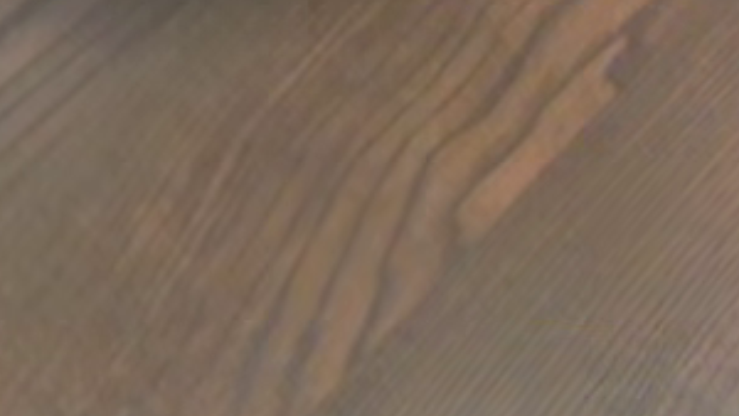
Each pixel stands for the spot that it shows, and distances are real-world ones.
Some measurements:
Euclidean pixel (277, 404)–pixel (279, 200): 0.10 m
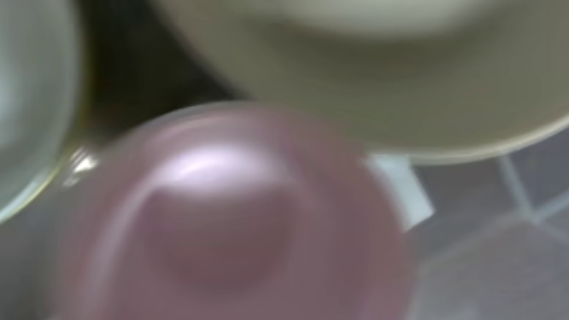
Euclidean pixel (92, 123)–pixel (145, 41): 0.04 m
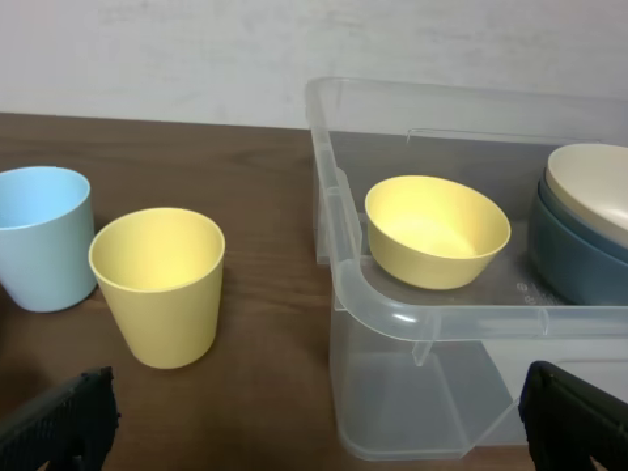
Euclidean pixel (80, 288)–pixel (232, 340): 0.12 m
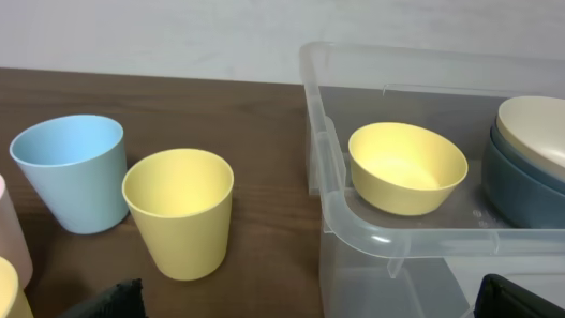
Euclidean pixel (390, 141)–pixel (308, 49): 0.14 m
